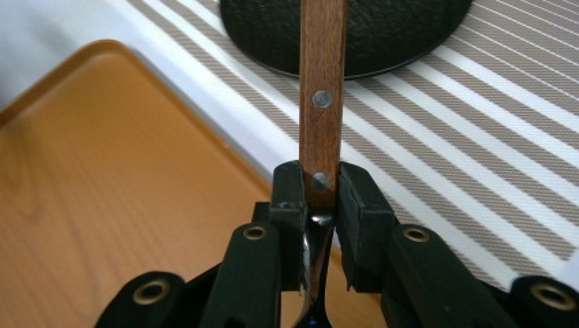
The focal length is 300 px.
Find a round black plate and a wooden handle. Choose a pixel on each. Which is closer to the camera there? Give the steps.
Round black plate: at (399, 29), depth ≈ 23.1 cm
Wooden handle: at (320, 156), depth ≈ 8.6 cm
Comparison: 8.6 < 23.1
Closer: wooden handle
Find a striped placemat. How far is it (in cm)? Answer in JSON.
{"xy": [460, 123], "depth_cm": 20.8}
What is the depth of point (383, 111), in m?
0.22
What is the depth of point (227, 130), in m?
0.23
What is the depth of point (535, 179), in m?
0.19
